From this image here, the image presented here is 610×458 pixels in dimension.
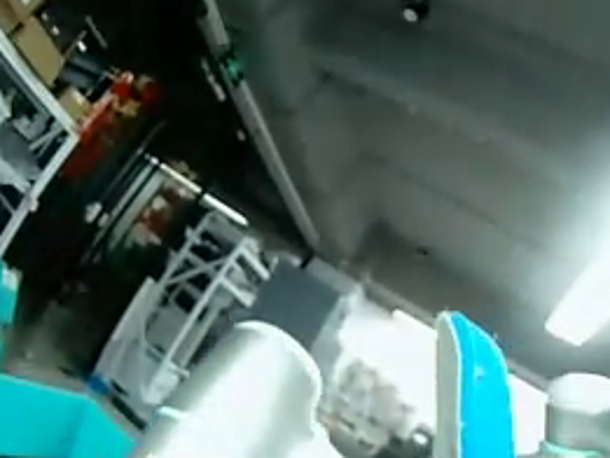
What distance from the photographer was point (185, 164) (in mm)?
4490

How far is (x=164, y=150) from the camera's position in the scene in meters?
4.39

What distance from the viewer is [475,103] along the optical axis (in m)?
2.82

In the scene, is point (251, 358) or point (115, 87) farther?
point (115, 87)

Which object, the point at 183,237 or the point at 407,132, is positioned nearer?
the point at 407,132

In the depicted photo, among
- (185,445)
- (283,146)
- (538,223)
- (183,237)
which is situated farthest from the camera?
(183,237)

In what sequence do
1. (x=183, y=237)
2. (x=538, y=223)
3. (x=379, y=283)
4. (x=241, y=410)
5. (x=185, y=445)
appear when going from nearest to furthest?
(x=185, y=445), (x=241, y=410), (x=538, y=223), (x=183, y=237), (x=379, y=283)

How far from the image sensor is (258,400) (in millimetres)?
336

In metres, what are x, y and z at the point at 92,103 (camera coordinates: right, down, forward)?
(-1.690, -0.965, 3.466)

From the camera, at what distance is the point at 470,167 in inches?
129.54

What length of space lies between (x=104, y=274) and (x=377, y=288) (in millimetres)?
2896

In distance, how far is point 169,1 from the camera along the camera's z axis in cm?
340.9

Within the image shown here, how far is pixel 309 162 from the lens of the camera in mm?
4068

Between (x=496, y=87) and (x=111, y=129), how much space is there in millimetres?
2904

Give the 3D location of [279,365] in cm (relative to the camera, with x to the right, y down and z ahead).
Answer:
(-2.2, 9.9, 36.0)

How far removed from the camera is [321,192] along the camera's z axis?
14.570ft

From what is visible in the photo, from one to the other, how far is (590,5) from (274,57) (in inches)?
76.54

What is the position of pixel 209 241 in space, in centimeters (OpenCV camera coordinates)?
(-90.5, 9.6, 458.0)

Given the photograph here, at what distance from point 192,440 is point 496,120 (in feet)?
9.47

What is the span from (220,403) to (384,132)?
11.552 feet

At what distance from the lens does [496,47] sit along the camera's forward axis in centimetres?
236.2

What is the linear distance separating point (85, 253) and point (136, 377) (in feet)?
3.66

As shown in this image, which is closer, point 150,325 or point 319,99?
point 319,99
